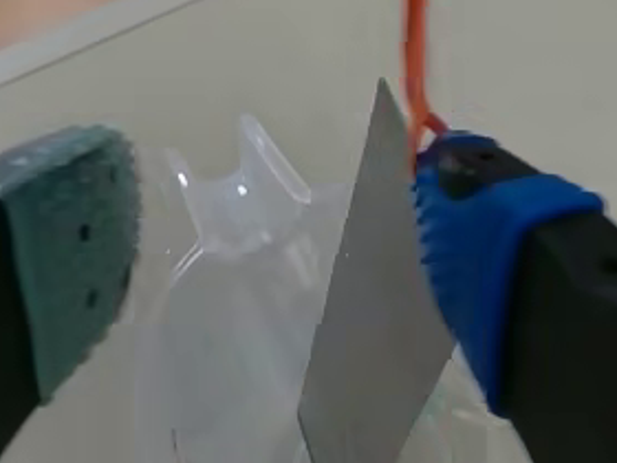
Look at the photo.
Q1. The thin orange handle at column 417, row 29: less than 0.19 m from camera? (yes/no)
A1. no

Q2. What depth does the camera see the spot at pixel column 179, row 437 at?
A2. 0.275 m

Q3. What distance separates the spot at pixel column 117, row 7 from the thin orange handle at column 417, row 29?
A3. 0.125 m

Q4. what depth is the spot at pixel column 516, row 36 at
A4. 0.329 m

